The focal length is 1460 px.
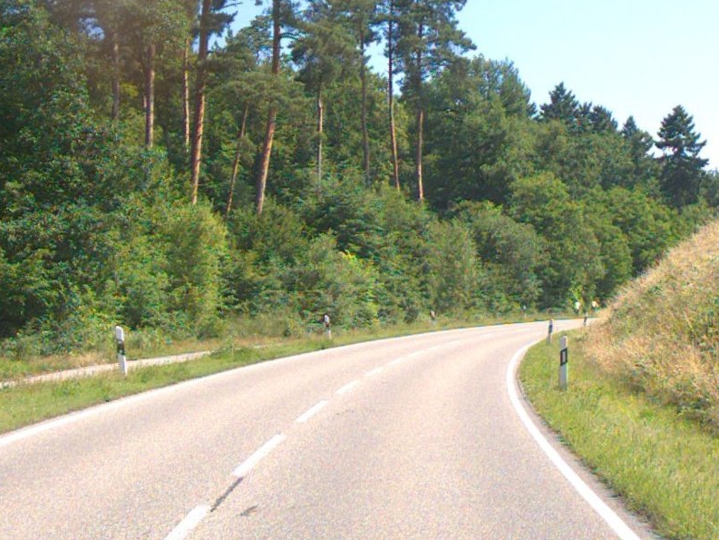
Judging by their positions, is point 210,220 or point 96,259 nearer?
point 96,259

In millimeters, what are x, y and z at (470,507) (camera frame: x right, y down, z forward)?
(822, 1684, 10836)

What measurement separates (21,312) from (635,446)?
98.7 ft

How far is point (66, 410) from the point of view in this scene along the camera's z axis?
63.0ft

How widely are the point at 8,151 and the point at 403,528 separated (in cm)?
3386

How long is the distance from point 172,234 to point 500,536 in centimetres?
5240

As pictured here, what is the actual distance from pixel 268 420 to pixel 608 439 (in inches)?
200

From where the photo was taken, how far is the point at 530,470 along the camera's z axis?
13442mm

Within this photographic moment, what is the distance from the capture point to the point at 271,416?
1929cm

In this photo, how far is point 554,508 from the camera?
1093 centimetres

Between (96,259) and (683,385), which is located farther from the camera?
(96,259)

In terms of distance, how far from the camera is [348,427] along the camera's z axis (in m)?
18.0

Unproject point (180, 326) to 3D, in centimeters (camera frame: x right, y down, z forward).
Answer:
(-713, 214, 5849)

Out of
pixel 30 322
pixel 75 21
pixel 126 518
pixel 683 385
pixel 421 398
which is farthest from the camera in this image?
pixel 75 21

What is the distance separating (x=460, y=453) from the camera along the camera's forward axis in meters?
14.9

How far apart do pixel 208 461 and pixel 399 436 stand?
3.37 m

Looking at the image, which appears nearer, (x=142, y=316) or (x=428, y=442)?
(x=428, y=442)

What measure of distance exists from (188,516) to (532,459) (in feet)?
16.7

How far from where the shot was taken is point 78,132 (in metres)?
43.4

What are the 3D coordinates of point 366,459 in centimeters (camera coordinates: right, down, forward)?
(7, 175, 1418)

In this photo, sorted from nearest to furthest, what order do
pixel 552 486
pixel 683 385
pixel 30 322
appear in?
pixel 552 486, pixel 683 385, pixel 30 322

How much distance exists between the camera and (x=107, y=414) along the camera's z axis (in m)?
18.8

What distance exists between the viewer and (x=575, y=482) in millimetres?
12626
